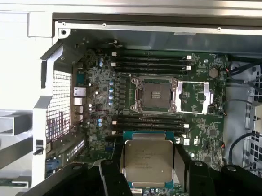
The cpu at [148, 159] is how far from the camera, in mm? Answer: 158
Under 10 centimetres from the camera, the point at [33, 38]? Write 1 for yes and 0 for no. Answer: 0
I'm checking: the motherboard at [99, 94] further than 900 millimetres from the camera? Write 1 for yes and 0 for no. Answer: 0
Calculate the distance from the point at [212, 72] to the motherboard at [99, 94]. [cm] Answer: 23.5
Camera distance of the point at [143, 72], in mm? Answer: 362
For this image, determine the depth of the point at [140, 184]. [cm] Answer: 15.8
